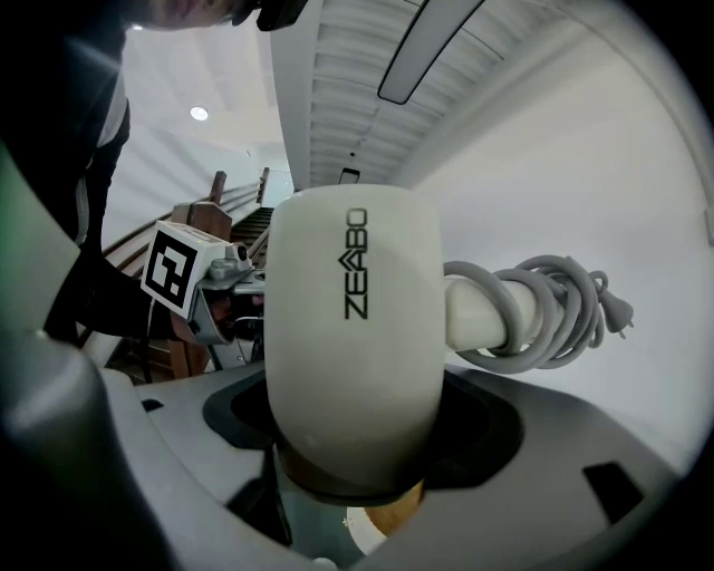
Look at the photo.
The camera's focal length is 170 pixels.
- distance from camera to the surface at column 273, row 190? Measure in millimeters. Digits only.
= 4320
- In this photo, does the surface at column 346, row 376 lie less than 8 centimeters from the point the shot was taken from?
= Yes.
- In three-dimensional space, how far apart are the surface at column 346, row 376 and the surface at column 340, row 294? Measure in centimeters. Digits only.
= 2.7
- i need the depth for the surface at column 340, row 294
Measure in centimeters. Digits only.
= 5.4
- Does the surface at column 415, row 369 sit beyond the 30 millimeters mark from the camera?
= Yes.
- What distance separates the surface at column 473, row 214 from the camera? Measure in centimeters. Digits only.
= 83.7
